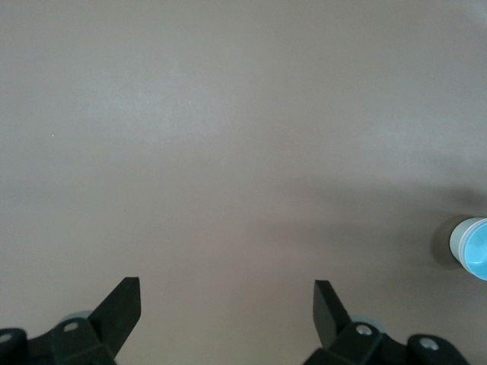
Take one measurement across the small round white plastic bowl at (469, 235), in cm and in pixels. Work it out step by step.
Actual span ≈ 9.9 cm
Edges: (468, 219), (468, 271)
Span in the image = 271 − 219 = 52 px
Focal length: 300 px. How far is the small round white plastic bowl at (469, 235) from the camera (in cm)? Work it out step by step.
Depth = focal length × actual span / span in the image = 300 × 9.9 / 52 = 57.1 cm
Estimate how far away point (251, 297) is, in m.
0.609
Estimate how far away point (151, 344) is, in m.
0.627
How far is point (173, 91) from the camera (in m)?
0.570
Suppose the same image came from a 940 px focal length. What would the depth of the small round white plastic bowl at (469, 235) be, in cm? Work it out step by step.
Depth = focal length × actual span / span in the image = 940 × 9.9 / 52 = 179.0 cm
